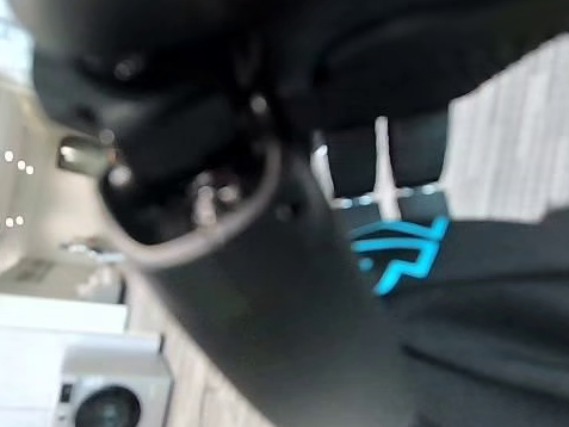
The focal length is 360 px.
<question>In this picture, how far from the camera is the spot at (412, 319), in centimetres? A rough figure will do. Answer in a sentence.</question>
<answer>The distance between the lens and the spot at (412, 319) is 13 cm.</answer>
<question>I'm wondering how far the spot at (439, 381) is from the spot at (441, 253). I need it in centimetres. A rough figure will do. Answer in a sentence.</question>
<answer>The distance from the spot at (441, 253) to the spot at (439, 381) is 5 cm.</answer>
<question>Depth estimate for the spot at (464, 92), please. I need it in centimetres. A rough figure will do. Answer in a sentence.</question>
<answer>The z-distance from the camera to the spot at (464, 92) is 7 cm.</answer>
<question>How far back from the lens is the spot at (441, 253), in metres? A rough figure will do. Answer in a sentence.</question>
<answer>The spot at (441, 253) sits 0.14 m from the camera.</answer>
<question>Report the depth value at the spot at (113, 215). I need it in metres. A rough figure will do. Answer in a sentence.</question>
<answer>The distance between the lens and the spot at (113, 215) is 0.07 m.</answer>
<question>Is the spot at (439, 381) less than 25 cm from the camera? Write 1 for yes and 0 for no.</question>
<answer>1</answer>
